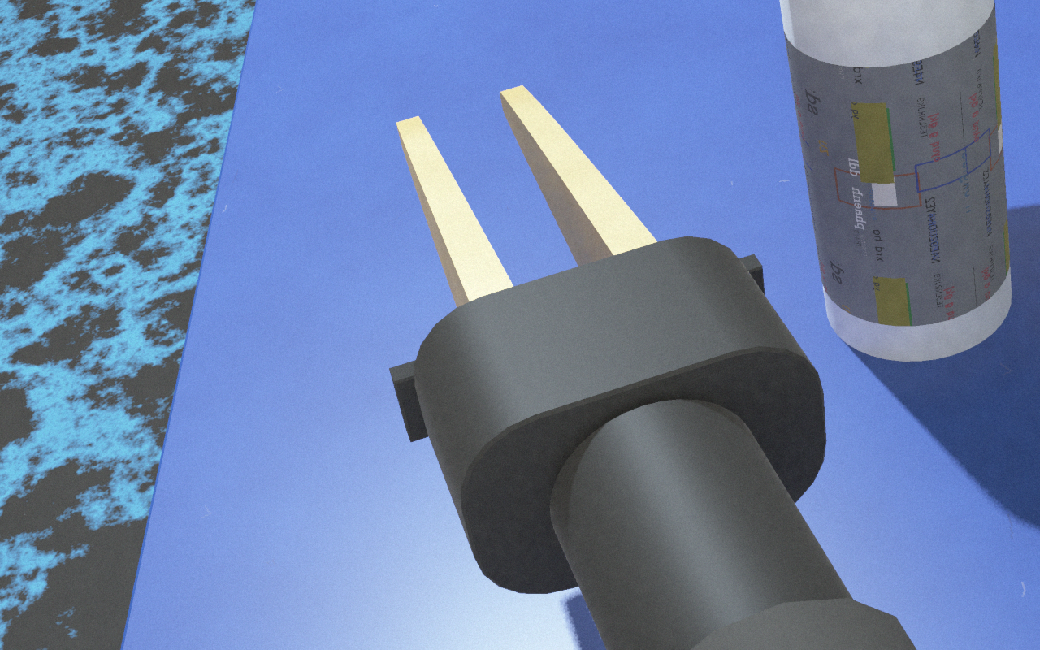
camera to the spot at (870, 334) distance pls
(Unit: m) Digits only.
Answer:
0.53
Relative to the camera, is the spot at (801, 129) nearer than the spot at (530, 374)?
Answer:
No.
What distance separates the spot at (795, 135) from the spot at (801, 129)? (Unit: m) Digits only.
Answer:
0.14
